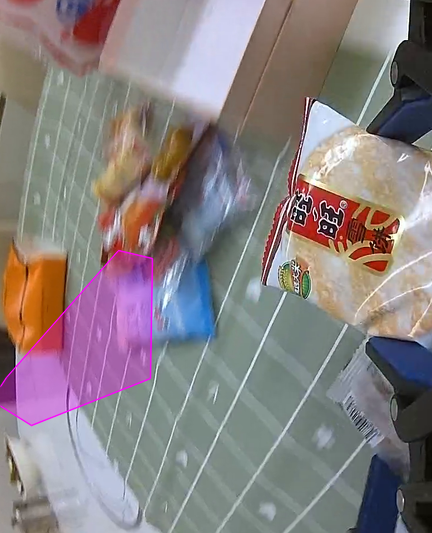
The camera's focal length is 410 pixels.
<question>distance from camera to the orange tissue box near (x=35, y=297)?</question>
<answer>approx. 55.0 cm</answer>
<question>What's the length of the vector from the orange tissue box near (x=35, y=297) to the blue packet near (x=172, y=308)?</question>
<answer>approx. 30.1 cm</answer>
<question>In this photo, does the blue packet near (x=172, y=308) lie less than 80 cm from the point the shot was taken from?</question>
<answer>yes</answer>
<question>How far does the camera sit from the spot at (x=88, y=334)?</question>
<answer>approx. 52.4 cm</answer>
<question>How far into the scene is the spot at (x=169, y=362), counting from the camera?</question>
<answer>approx. 37.9 cm</answer>
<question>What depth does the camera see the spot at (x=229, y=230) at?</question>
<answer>approx. 30.6 cm</answer>
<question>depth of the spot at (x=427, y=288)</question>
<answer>approx. 11.1 cm</answer>
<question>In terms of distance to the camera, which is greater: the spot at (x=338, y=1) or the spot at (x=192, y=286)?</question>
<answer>the spot at (x=192, y=286)</answer>
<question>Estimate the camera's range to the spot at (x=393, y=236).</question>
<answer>approx. 11.9 cm</answer>
